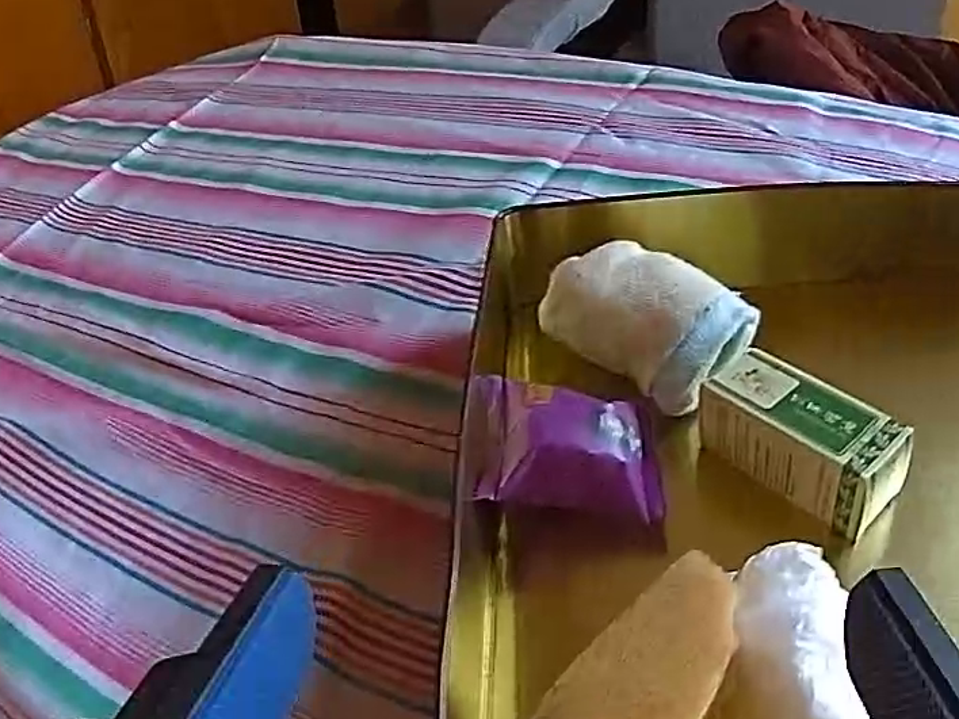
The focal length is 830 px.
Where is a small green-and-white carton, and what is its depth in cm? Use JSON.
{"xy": [806, 439], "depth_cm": 25.7}
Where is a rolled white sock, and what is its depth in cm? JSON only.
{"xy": [650, 306], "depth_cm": 30.4}
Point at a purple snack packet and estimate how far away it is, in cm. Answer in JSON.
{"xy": [576, 466], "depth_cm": 26.1}
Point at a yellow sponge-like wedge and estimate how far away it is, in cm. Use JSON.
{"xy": [630, 716], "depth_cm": 16.5}
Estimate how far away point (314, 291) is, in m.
0.387
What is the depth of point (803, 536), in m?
0.265
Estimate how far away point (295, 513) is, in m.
0.285
